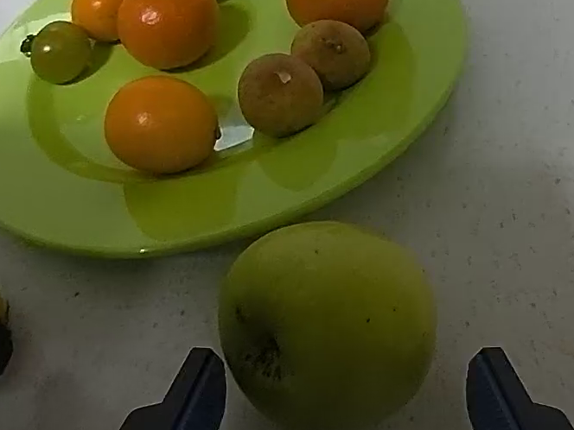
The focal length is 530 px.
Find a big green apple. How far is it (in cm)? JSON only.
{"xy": [326, 313], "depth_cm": 10.0}
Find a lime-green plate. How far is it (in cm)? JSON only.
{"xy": [37, 164], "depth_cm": 17.3}
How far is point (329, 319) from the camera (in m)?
0.100
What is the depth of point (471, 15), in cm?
22.9
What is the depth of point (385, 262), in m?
0.108
